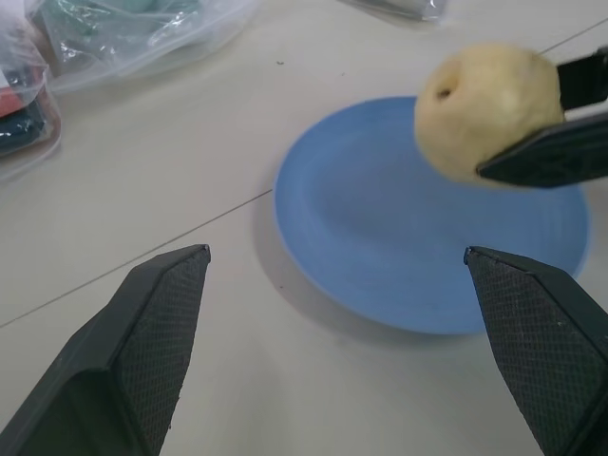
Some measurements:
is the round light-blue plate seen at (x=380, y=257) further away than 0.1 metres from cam Yes.
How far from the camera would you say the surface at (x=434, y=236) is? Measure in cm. 23.8 centimetres from the camera.
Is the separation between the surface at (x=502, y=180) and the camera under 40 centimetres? Yes.
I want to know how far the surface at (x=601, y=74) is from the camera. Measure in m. Its depth is about 0.180 metres.
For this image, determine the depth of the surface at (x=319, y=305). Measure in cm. Its depth is about 22.0 centimetres.
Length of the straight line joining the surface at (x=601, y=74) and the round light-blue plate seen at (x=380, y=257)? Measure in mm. Close to 144 millimetres.
